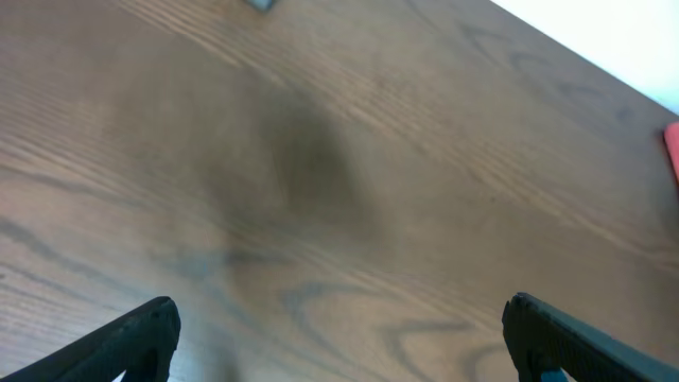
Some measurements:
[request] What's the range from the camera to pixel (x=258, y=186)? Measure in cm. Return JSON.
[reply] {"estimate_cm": 35.1}
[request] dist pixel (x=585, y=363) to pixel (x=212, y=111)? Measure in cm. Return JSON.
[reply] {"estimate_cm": 36.3}
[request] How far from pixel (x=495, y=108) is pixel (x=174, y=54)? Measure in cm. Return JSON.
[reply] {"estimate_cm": 42.7}
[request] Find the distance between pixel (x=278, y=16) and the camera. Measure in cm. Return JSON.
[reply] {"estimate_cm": 42.1}
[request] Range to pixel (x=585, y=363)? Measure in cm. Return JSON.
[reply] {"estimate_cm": 6.6}
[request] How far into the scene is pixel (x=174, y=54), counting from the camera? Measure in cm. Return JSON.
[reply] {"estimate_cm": 36.2}
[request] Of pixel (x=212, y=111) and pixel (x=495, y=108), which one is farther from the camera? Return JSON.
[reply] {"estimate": "pixel (x=495, y=108)"}
